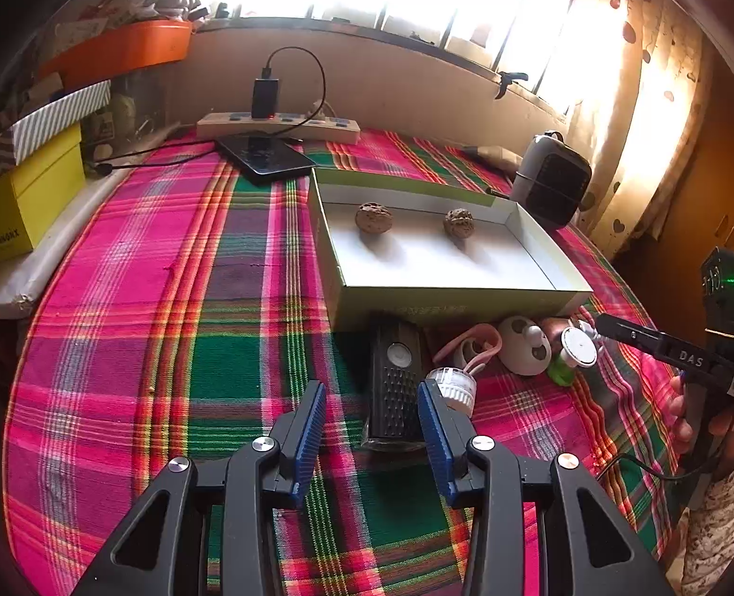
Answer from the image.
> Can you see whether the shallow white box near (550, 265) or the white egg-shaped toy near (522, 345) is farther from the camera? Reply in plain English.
As for the shallow white box near (550, 265) and the white egg-shaped toy near (522, 345), the farther away is the shallow white box.
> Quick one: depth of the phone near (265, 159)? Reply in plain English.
The depth of the phone near (265, 159) is 28.6 cm.
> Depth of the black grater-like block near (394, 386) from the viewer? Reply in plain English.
The distance between the lens and the black grater-like block near (394, 386) is 12.5 cm.
